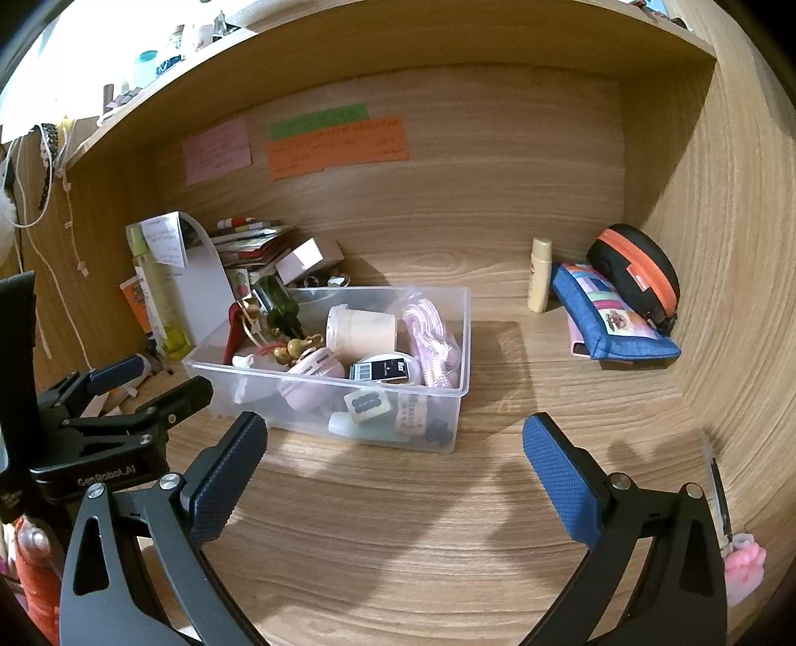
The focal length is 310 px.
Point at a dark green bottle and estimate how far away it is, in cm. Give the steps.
Position in the image: (280, 306)
Endpoints: (266, 314), (296, 302)
Apparent span = √((296 − 266)² + (314 − 302)²) = 32 px
True span ≈ 3.6 cm
Depth = focal length × true span ÷ apparent span = 310 × 3.6 ÷ 32 = 34.9 cm
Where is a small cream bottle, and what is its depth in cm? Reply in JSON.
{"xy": [543, 247], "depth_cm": 34.7}
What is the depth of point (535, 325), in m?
0.37
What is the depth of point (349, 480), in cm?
21.8
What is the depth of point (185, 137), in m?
0.36
